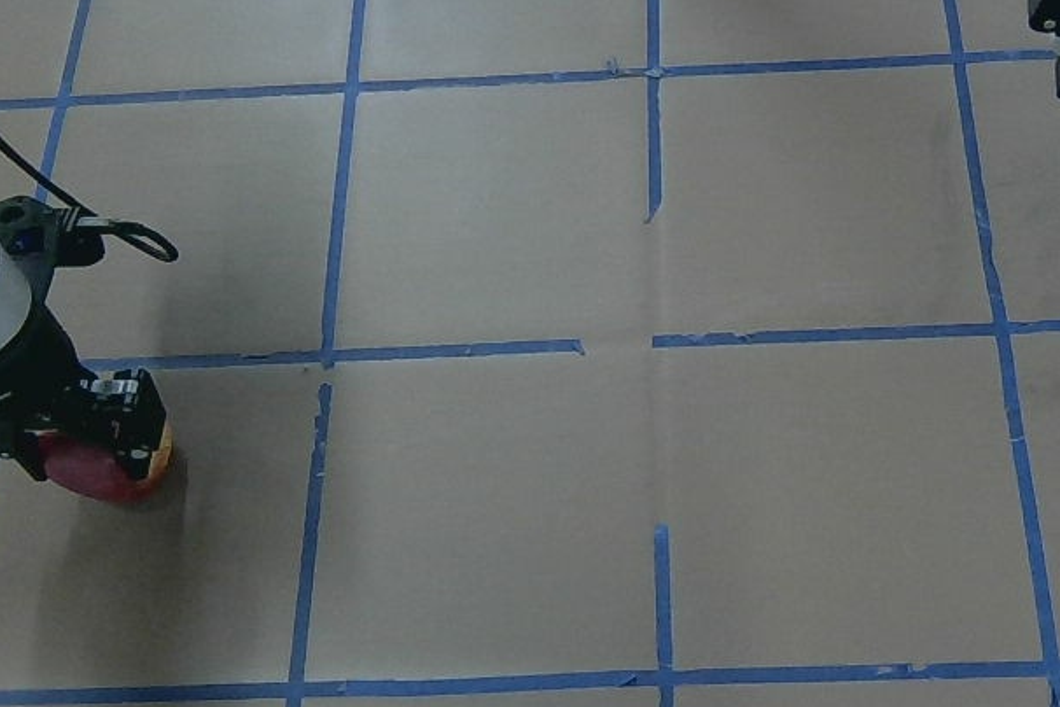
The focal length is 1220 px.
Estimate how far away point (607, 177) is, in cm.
94.4
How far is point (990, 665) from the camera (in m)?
0.78
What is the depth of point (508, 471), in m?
0.85
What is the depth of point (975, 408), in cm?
84.8
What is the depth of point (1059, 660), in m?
0.78
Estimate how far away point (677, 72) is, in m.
0.98
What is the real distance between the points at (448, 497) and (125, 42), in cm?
50.9
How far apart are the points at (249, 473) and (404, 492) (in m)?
0.12
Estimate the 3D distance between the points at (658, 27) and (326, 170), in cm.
29.2
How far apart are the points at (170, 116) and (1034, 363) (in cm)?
70.0
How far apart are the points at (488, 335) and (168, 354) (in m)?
0.24
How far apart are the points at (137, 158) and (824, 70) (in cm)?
55.6
